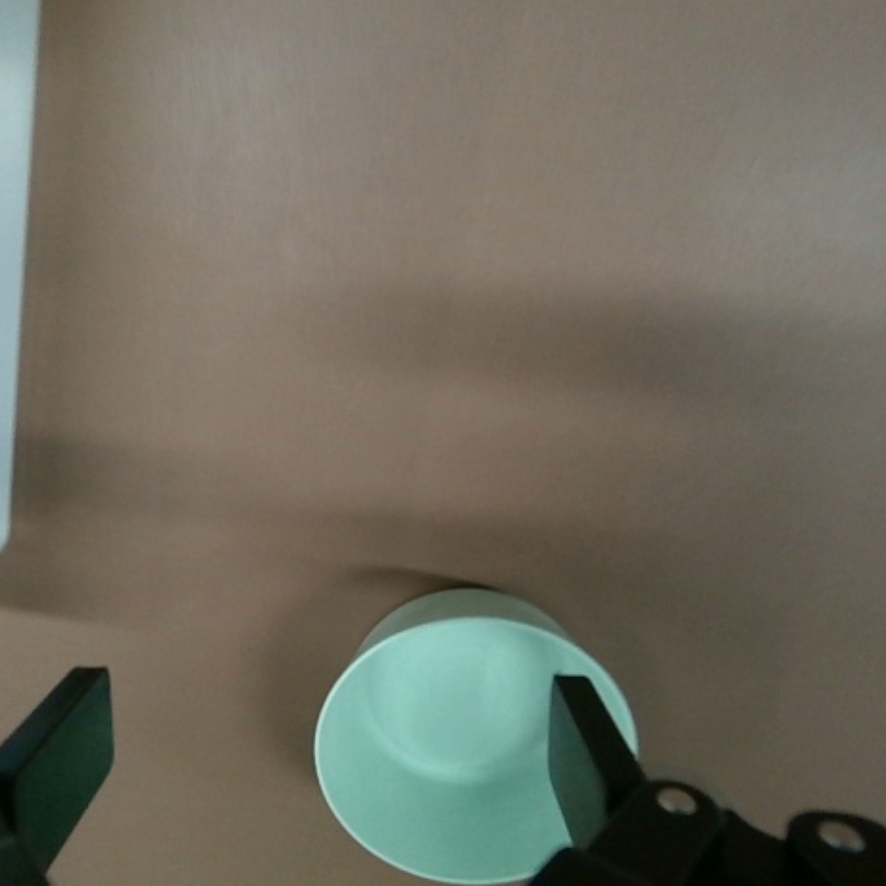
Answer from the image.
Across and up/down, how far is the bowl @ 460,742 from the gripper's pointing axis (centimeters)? It's 5 centimeters right and 9 centimeters down in the gripper's frame.
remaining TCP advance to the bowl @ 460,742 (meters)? 0.16 meters.
